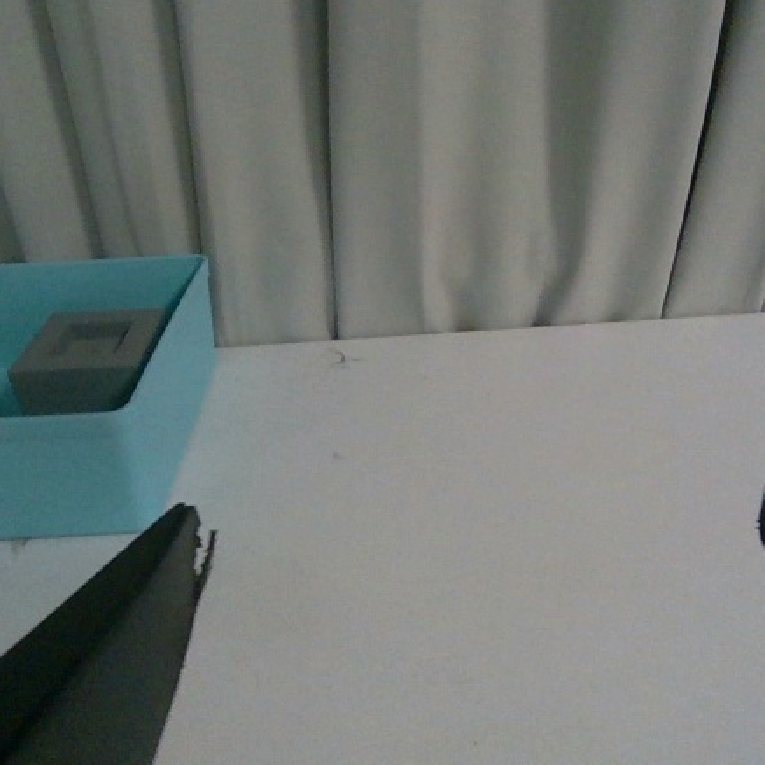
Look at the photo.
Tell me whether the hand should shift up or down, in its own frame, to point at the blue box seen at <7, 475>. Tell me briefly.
Go down.
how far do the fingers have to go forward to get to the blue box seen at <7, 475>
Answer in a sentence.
In the pointing direction, the distance still to close between the jaws and the blue box seen at <7, 475> is 255 millimeters.
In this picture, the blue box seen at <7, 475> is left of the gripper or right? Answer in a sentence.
Aligning the TCP with the blue box seen at <7, 475> requires a shift to the left.
